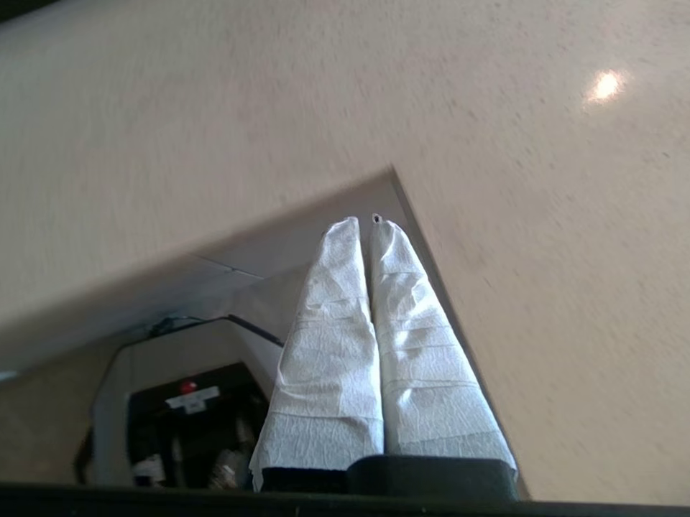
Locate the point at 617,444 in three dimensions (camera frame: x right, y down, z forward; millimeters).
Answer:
(224, 153, 387)

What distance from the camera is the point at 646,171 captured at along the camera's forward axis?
40.9cm

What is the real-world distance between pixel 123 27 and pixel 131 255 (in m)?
0.210

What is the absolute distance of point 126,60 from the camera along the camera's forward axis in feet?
1.319

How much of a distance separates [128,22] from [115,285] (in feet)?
0.787

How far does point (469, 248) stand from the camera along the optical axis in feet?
1.306

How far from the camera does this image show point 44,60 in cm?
40.0

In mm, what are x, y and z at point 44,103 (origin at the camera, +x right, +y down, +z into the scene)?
(-271, -141, 396)

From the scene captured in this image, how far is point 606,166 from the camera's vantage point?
40.8cm

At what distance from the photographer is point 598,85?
414 millimetres

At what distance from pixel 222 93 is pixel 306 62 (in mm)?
79

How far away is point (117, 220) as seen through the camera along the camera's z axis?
0.391m

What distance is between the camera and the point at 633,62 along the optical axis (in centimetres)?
41.7

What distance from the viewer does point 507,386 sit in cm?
38.9

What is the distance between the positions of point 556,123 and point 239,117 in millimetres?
278

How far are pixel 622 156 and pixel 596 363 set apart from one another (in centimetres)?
18.0

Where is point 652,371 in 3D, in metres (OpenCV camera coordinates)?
(0.256, 0.095, 0.393)

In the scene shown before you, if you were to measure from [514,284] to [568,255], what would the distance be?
0.176ft
